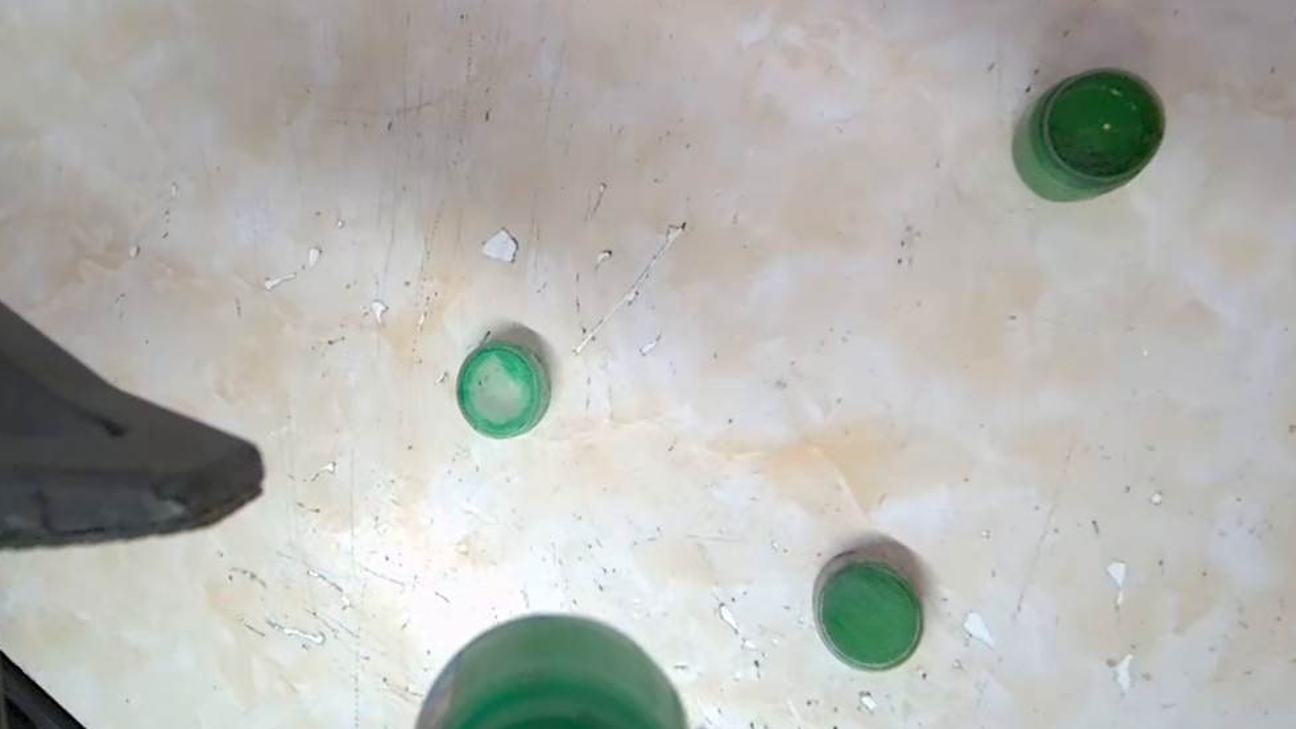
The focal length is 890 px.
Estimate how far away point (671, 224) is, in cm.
31.6
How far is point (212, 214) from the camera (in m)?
0.376
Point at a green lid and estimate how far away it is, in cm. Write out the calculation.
Pixel: (865, 601)
Opposite edges: (816, 615), (922, 615)
Apparent size = 922 − 816 = 106 px
Actual size ≈ 3.2 cm
Distance = focal length × actual size ÷ apparent size = 890 × 3.2 ÷ 106 = 26.9 cm
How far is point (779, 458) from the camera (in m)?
0.302
